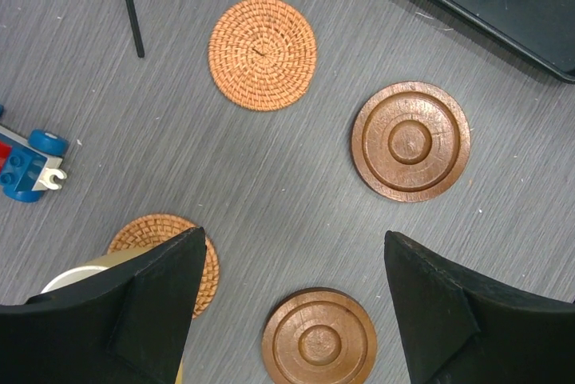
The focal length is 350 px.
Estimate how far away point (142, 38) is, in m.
0.311
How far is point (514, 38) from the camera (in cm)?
31.7
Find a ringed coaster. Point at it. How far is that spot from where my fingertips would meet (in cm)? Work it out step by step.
Where the fingertips would meet: at (293, 235), depth: about 14.9 cm
Ringed coaster: at (263, 40), depth: about 30.9 cm
Forward = object depth - fingertip depth = 30.9 - 14.9 = 16.0 cm
Right of the fingertips: about -3.0 cm
Down from the fingertips: about -15.6 cm
Total distance = sqrt(forward^2 + right^2 + down^2) = sqrt(16.0^2 + (-3.0)^2 + (-15.6)^2) = 22.5 cm
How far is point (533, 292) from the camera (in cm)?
33.7
